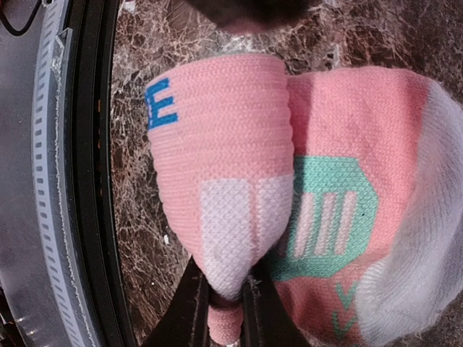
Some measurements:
Left or right: where is the pink fabric sock at (389,205) relative to the jaws?
Answer:
right
What depth does the camera see the pink fabric sock at (389,205) at, in centimetres? Round it.
Answer:
6cm
